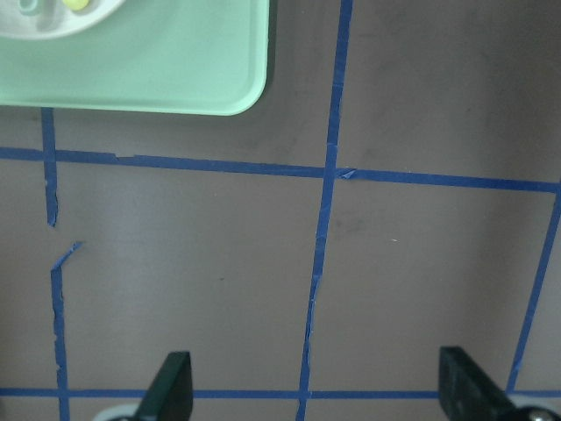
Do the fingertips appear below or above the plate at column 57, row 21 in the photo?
In the photo, the fingertips are below the plate at column 57, row 21.
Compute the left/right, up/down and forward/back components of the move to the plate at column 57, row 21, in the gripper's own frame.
It's 189 millimetres left, 189 millimetres up and 173 millimetres forward in the gripper's frame.
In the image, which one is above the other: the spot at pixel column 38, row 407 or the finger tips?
The finger tips appear above the spot at pixel column 38, row 407 in the image.
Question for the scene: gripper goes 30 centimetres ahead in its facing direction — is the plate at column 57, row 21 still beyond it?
no
